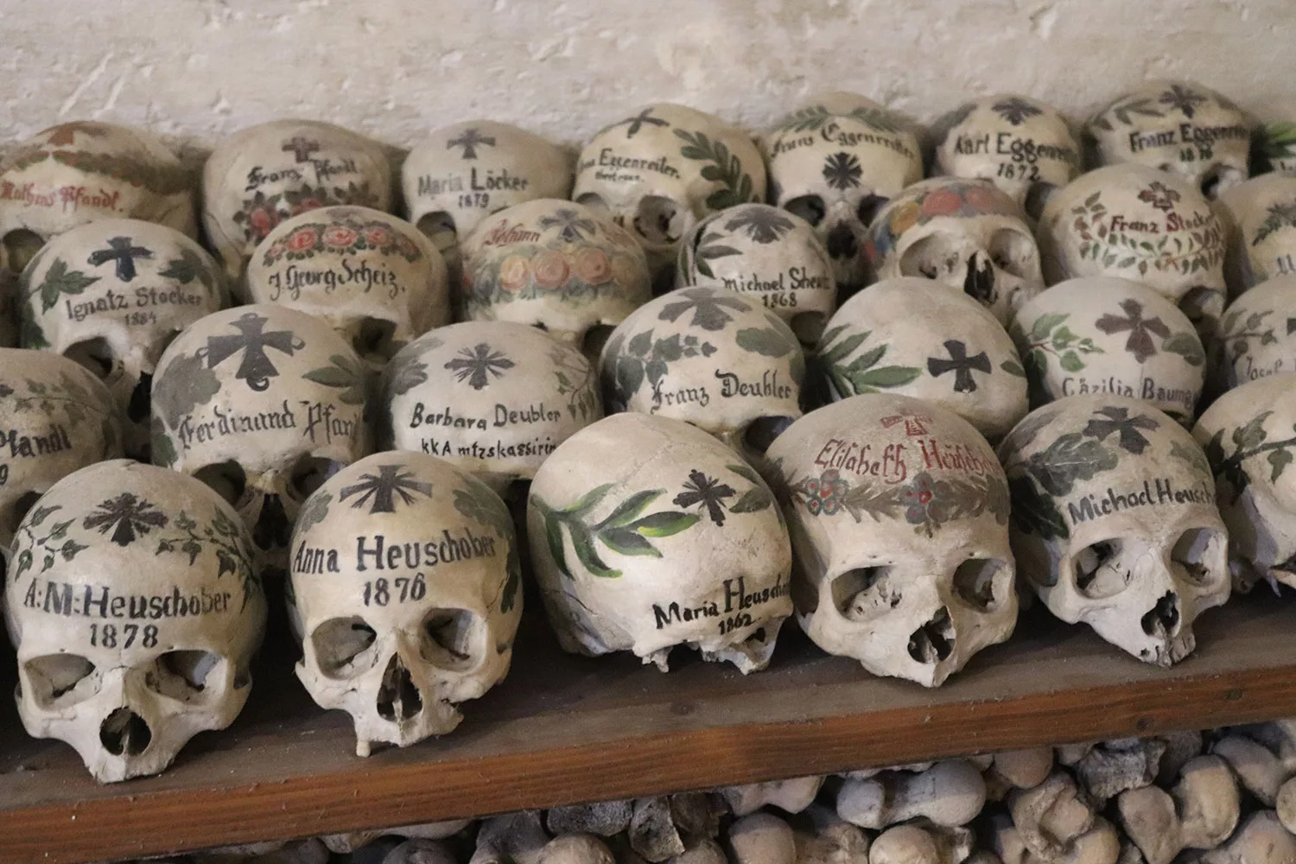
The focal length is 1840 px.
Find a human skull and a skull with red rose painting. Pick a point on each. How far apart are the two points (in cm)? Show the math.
Human skull: pixel (403, 596), depth: about 104.6 cm
Skull with red rose painting: pixel (897, 534), depth: about 110.5 cm
Difference across the image: about 29.0 cm
Depth difference = 110.5 - 104.6 = 5.9 cm
Straight-line distance = sqrt(difference across the image^2 + depth difference^2) = sqrt(29.0^2 + 5.9^2) = 29.6 cm
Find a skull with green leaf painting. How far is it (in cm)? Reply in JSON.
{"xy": [657, 545], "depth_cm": 107.6}
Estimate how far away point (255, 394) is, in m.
1.142
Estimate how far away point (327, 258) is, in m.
1.272
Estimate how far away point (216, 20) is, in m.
1.450
